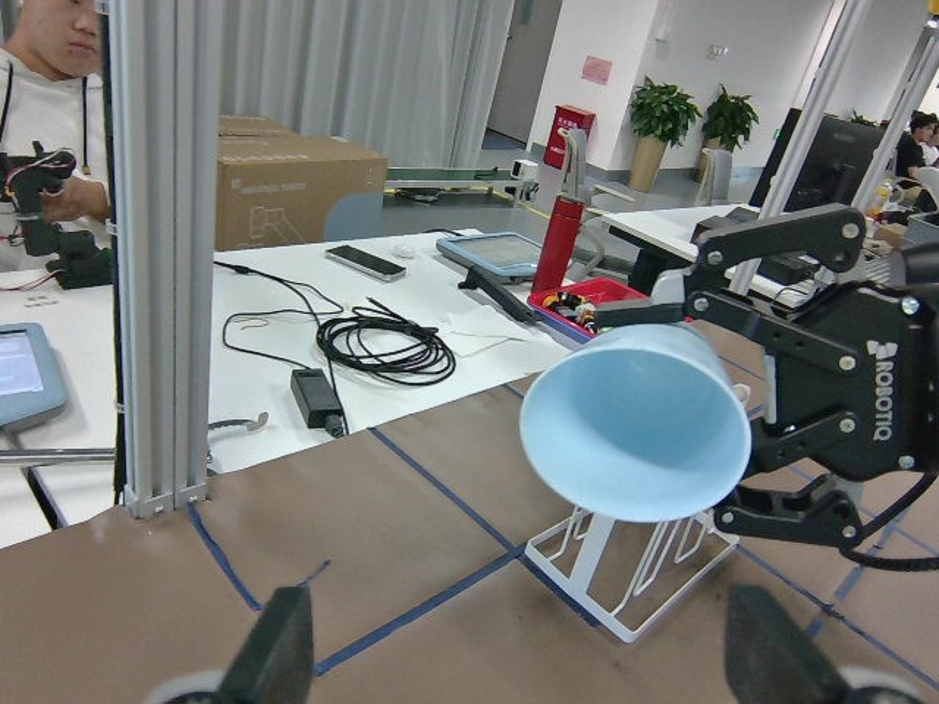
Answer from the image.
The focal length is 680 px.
[request] lateral offset of the cup at (638, 426) from the gripper fingers (centimetres)?
[reply] right: 7
[request] Looking at this photo, what's the depth of the cup at (638, 426) (centimetres)? Digits only.
[reply] 33
